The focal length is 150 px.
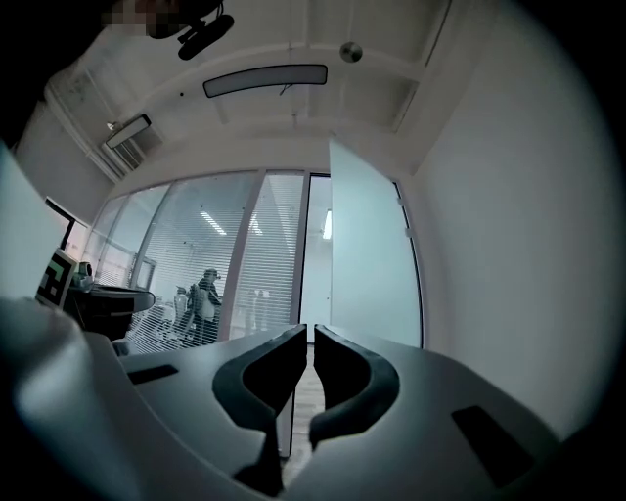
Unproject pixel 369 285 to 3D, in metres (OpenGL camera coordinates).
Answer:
(0.250, -0.156, -0.619)

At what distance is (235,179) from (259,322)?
130.9 cm

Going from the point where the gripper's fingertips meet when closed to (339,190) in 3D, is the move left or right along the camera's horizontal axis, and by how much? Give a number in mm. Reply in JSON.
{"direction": "right", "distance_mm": 141}

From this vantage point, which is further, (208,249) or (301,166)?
(301,166)

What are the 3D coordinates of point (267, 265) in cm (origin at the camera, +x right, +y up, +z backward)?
(-31.0, -10.9, -98.9)

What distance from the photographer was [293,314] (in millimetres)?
862

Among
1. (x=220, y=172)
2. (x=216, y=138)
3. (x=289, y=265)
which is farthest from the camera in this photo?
(x=216, y=138)

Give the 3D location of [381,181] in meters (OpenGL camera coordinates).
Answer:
(0.616, 0.608, -1.174)

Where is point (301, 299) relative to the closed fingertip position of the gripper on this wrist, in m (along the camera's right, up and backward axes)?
(-0.063, -0.268, -0.810)

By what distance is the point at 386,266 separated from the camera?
0.770 m

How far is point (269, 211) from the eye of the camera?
1152 millimetres

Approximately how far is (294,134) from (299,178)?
0.882 metres

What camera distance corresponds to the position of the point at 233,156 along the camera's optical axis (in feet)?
4.667

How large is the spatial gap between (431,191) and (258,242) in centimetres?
162.9

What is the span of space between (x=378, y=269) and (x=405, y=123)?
239.7 cm

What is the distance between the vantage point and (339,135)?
1.654 meters

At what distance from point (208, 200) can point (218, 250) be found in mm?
569

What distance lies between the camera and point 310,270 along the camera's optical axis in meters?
0.992

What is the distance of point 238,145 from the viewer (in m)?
1.516

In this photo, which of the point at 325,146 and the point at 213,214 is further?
the point at 325,146

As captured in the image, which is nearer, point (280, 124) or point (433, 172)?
point (433, 172)

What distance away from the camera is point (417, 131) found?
134.9 centimetres

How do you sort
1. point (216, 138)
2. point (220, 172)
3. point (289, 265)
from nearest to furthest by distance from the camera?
point (289, 265), point (220, 172), point (216, 138)

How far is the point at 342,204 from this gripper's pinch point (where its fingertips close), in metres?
0.638

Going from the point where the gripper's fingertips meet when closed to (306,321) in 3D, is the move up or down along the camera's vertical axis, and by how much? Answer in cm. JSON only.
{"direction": "down", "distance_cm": 39.4}

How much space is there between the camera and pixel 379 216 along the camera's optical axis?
0.885 meters

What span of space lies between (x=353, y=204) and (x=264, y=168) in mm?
1081
